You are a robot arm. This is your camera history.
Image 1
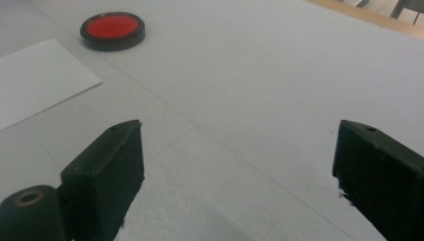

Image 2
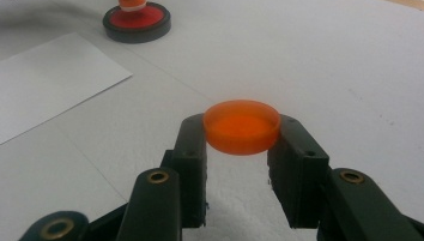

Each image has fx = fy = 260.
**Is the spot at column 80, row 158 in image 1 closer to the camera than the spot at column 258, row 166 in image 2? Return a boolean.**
true

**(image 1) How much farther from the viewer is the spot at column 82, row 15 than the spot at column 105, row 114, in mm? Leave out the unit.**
120

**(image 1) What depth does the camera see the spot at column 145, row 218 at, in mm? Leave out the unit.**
153

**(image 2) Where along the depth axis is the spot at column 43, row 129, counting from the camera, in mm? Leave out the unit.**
178

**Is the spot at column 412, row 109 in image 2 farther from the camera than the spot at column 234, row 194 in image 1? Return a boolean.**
true

